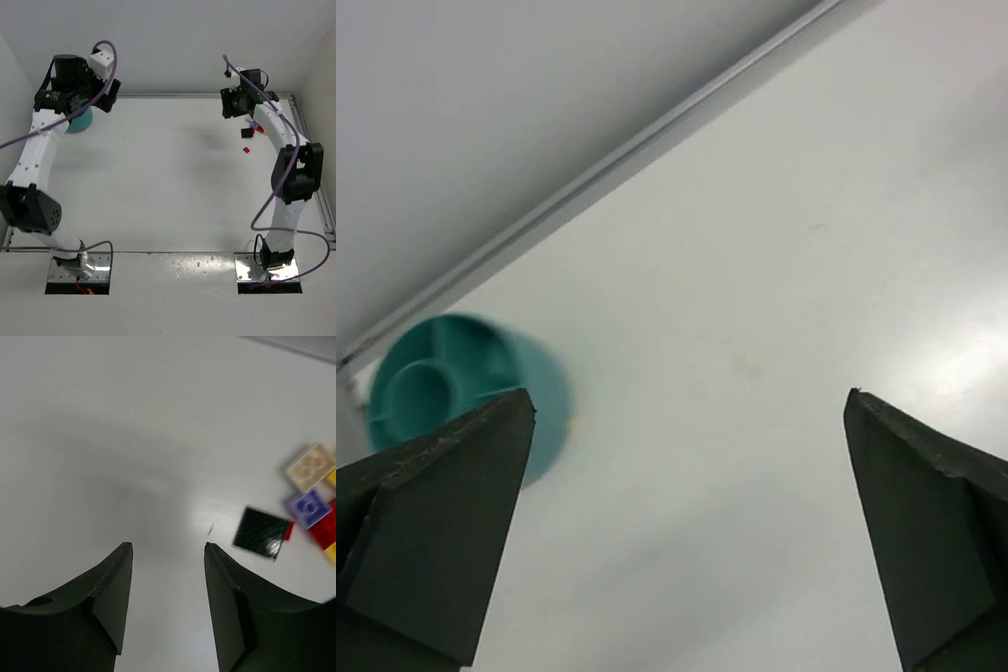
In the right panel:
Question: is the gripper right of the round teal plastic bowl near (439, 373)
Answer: Yes

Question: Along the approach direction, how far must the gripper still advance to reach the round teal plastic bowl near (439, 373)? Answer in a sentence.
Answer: The axial distance from the jaws to the round teal plastic bowl near (439, 373) is 7.1 inches.

